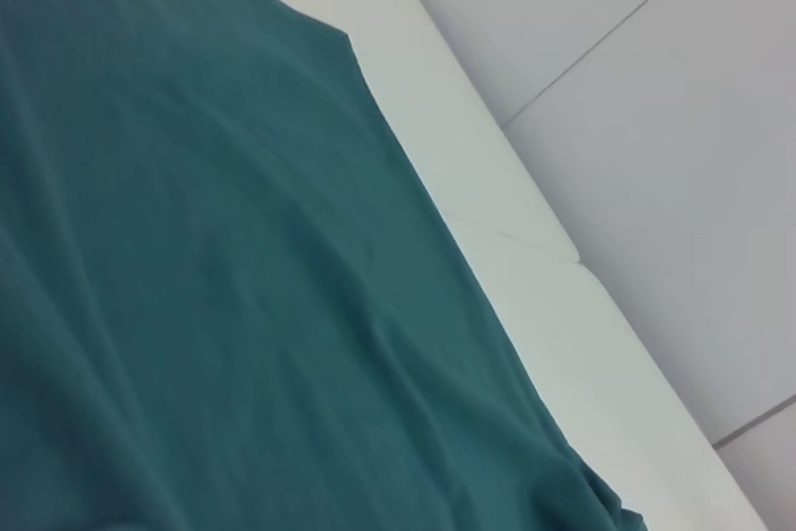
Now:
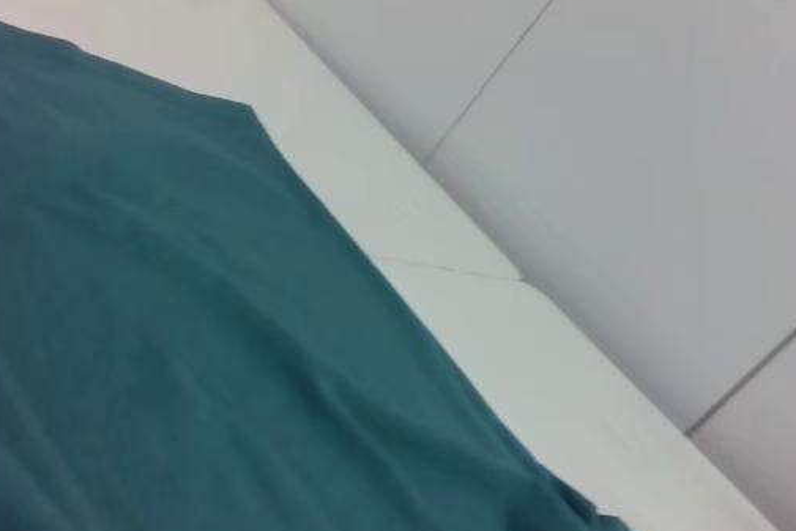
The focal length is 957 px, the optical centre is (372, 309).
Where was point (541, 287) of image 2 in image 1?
[598, 273]
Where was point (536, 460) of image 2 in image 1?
[567, 443]
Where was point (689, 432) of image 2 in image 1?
[718, 445]
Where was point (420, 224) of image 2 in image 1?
[491, 187]
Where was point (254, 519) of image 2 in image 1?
[291, 445]
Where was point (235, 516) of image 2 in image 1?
[274, 438]
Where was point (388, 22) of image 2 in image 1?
out of view
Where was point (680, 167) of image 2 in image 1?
[766, 178]
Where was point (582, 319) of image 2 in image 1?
[633, 312]
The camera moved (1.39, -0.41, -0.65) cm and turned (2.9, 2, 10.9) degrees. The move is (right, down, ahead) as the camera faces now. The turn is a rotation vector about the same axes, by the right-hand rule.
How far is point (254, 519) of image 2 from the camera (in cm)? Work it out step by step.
Same point in image 1: (291, 445)
Lens distortion: small
With the camera's turn undone = (291, 445) rotated by (-2.9, -2, -10.9) degrees = (289, 511)
Parallax in x = 289 − 254 = 35 px
Pixels from centre = 289 − 372 = -83 px
Depth = (focal length × move right − pixels from centre × move ahead) / parallax = (957 × 1.39 − (-83) × (-0.65)) / 35 = (1330.23 − 53.95) / 35 = 1276.28 / 35 = 36.5 cm
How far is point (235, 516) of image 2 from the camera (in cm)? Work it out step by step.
Same point in image 1: (274, 438)
Lens distortion: small
With the camera's turn undone = (274, 438) rotated by (-2.9, -2, -10.9) degrees = (270, 508)
Parallax in x = 270 − 235 = 35 px
Pixels from centre = 270 − 372 = -102 px
Depth = (focal length × move right − pixels from centre × move ahead) / parallax = (957 × 1.39 − (-102) × (-0.65)) / 35 = (1330.23 − 66.3) / 35 = 1263.93 / 35 = 36.1 cm
